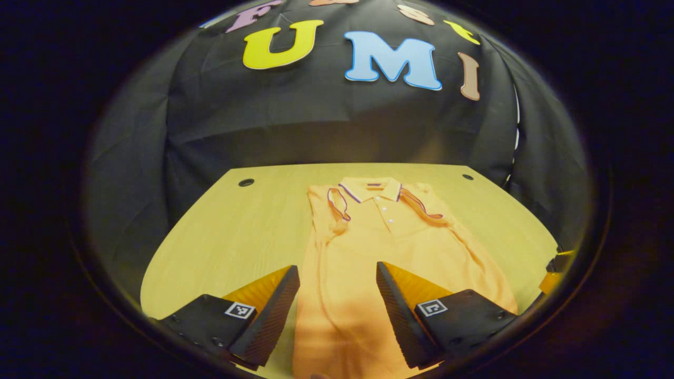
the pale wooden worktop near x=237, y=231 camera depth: 30 centimetres
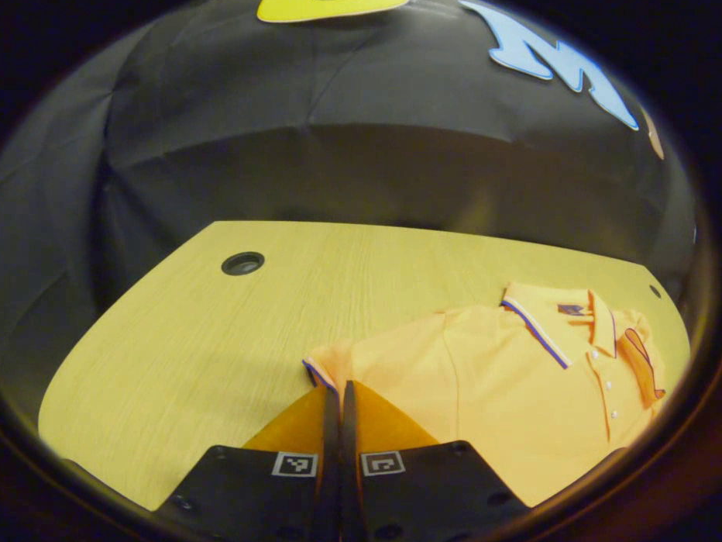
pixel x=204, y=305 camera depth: 21 centimetres
